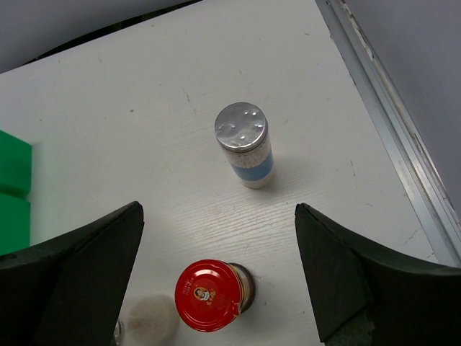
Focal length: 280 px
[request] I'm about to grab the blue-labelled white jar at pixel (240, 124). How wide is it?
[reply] roughly 53 millimeters
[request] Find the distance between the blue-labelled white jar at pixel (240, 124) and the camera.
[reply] Depth: 303 millimeters.
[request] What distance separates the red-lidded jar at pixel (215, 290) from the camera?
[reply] Approximately 268 millimeters.
